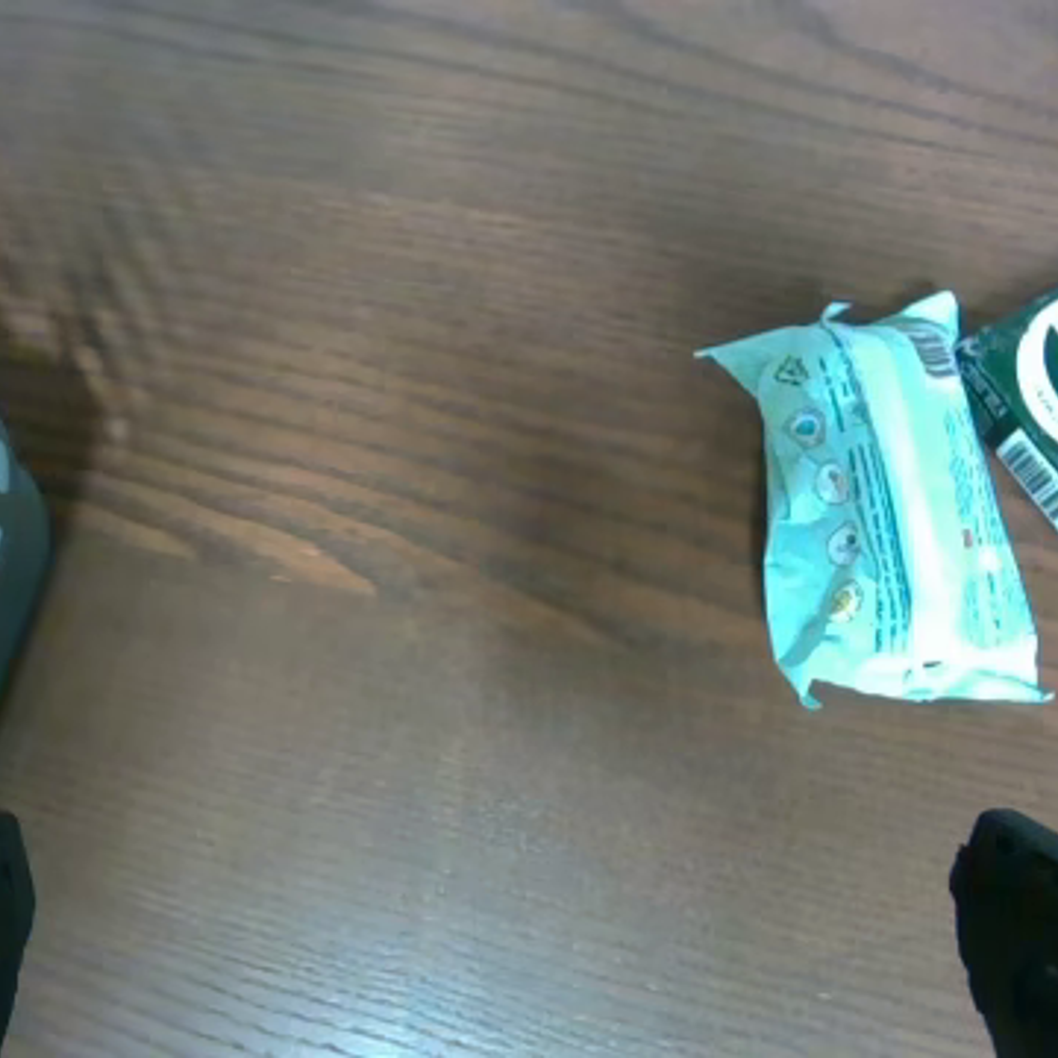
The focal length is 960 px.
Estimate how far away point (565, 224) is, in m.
0.331
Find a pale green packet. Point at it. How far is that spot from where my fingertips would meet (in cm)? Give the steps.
Where the fingertips would meet: pixel (478, 869), depth ≈ 9.5 cm
Pale green packet: pixel (900, 621), depth ≈ 24.8 cm
Ahead = object depth - fingertip depth = 24.8 - 9.5 = 15.3 cm
Right of the fingertips ≈ 10.8 cm
Down from the fingertips ≈ -1.0 cm
Total distance = sqrt(ahead^2 + right^2 + down^2) = sqrt(15.3^2 + 10.8^2 + (-1.0)^2) = 18.8 cm
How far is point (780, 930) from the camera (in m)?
0.262
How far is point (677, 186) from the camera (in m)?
0.332
